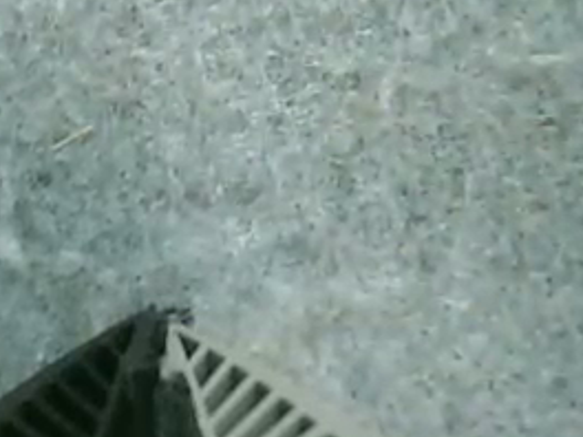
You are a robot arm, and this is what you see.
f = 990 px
measured depth of pixel (480,371) = 13.8 cm
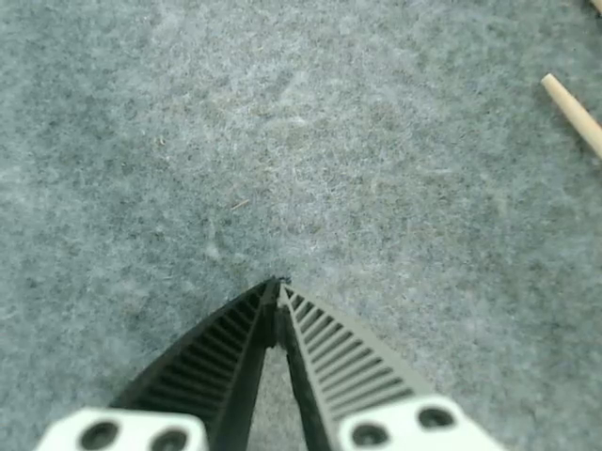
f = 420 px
measured depth of pixel (485,46) = 14.4 cm
